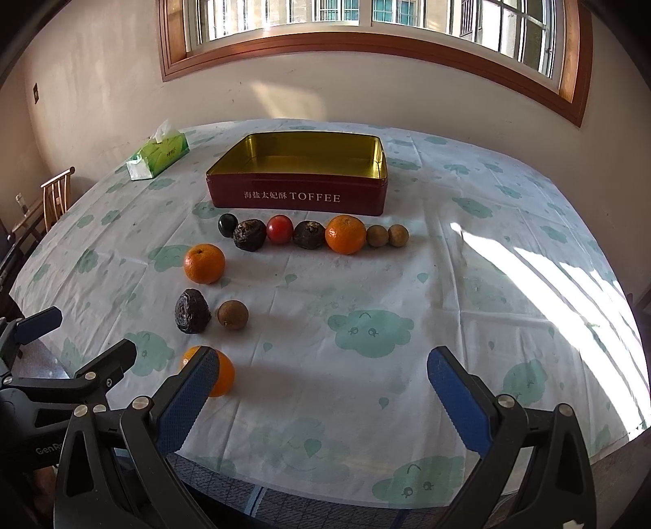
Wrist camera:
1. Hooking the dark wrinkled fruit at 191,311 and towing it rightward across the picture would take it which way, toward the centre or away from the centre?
Toward the centre
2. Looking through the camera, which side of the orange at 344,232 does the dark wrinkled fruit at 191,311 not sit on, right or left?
Right
